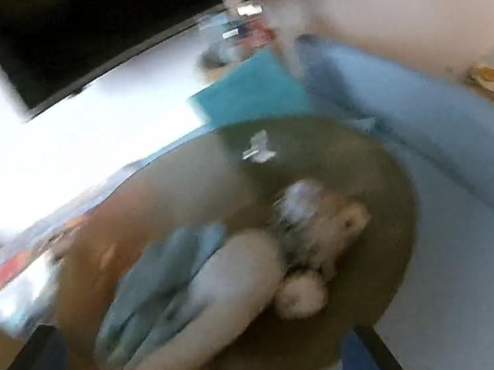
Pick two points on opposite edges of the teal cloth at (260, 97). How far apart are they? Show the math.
Physical size ≈ 8.6 cm
Edge pixels: (218, 127), (293, 76)
Size in the image = sqrt((293 - 218)^2 + (127 - 76)^2) = 91 px
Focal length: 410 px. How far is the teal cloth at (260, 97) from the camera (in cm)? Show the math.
Depth = focal length * physical size / size in the image = 410 * 8.6 / 91 = 38.7 cm
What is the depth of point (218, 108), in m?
0.384
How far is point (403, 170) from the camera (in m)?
0.244
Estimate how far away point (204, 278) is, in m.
0.262
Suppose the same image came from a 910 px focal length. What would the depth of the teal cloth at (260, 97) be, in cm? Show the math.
Depth = focal length * physical size / size in the image = 910 * 8.6 / 91 = 86.0 cm
